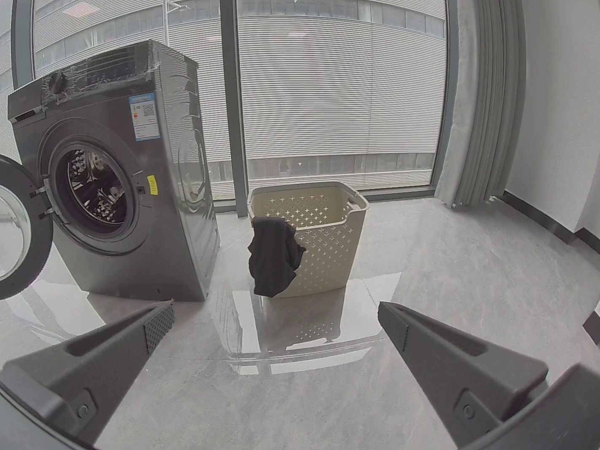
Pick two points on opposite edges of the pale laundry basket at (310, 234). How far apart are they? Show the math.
True size ~ 41.5 cm
Endpoints: (306, 183), (315, 292)
Size in pixels = sqrt((315 - 306)**2 + (292 - 183)**2) = 109 px
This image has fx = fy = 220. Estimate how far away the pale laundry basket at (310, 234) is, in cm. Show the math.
Distance from the camera = focal length * true size / size in pixels = 220 * 41.5 / 109 = 83.8 cm
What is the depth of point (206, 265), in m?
0.79
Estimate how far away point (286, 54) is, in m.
1.09
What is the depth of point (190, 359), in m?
0.54
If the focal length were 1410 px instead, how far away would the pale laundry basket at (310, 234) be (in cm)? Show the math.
Distance from the camera = focal length * true size / size in pixels = 1410 * 41.5 / 109 = 536.8 cm
